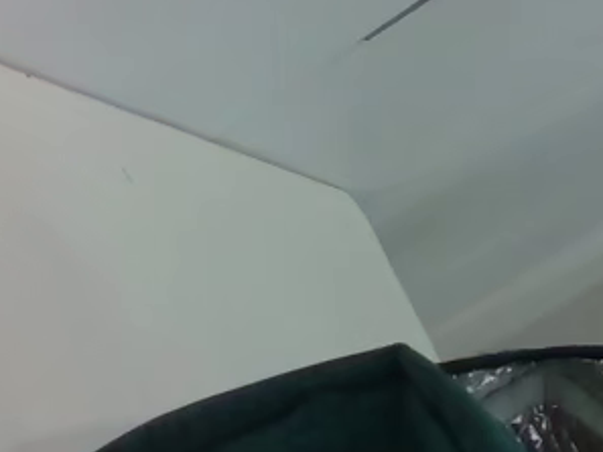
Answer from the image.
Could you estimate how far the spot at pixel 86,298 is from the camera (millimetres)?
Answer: 480
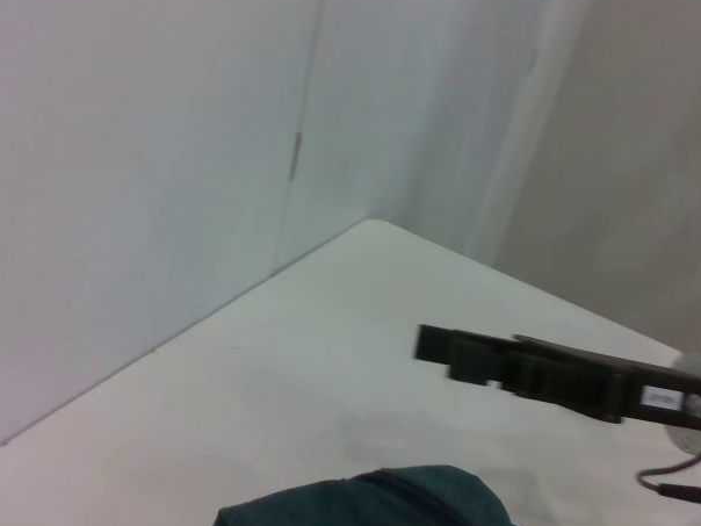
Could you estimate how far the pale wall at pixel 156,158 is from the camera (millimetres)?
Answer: 442
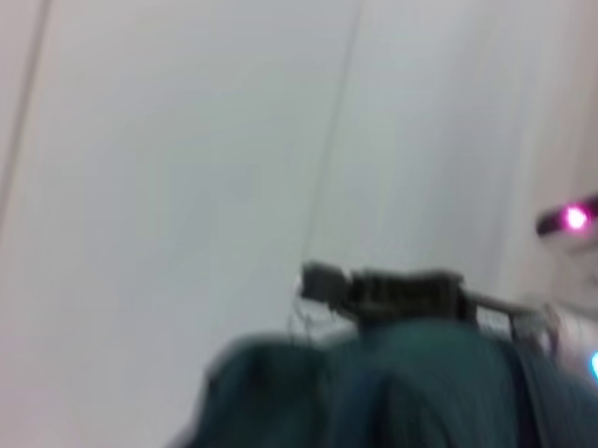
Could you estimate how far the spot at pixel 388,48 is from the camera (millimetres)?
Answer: 794
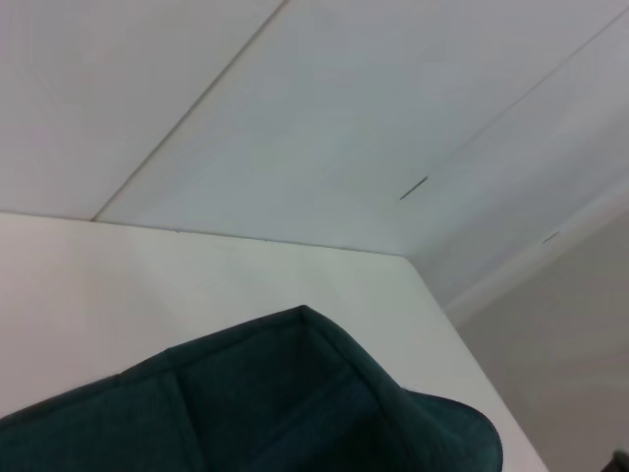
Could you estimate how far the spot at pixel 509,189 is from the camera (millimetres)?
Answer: 880
